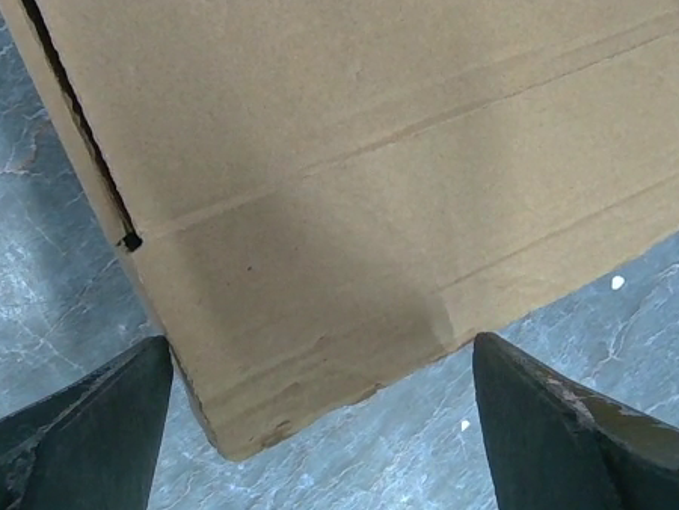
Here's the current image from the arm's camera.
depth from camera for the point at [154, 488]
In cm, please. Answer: 21 cm
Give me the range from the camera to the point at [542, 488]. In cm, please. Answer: 10 cm
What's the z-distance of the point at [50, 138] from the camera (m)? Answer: 0.18 m
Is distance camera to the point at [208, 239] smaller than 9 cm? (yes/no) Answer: no
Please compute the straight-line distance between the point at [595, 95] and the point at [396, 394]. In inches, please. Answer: 5 in
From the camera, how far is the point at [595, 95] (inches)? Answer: 6 in
